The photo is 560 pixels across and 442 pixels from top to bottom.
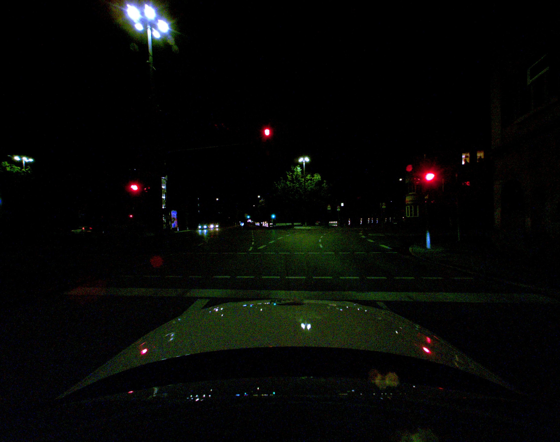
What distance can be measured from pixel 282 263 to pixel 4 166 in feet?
148

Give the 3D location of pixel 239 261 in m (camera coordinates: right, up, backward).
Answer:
(-1.72, -1.57, -8.06)

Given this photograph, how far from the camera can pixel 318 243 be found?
523 inches

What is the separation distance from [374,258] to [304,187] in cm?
3097

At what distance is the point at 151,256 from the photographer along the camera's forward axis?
941 centimetres

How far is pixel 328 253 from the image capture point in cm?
950

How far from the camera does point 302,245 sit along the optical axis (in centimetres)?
1245

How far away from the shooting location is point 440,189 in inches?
359

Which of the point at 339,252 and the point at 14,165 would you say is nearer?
the point at 339,252

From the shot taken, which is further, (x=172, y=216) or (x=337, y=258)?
(x=172, y=216)

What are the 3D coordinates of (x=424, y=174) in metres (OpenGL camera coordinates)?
(18.42, 5.85, -27.39)

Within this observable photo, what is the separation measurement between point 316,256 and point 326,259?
0.82 m

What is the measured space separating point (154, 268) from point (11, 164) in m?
40.3

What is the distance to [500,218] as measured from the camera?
8.30m

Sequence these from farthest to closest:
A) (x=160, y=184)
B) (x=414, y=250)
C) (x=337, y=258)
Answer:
(x=160, y=184), (x=414, y=250), (x=337, y=258)

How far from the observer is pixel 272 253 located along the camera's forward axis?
979 cm

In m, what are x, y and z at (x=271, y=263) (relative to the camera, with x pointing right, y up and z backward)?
(-0.44, -1.58, -7.58)

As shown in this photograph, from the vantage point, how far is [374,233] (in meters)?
19.9

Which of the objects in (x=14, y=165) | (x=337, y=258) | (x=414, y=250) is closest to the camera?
(x=337, y=258)

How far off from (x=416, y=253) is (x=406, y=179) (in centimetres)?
2518

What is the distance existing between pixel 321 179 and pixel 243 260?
4078 centimetres

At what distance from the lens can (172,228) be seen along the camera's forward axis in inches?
1605

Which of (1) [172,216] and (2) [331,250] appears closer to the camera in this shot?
(2) [331,250]
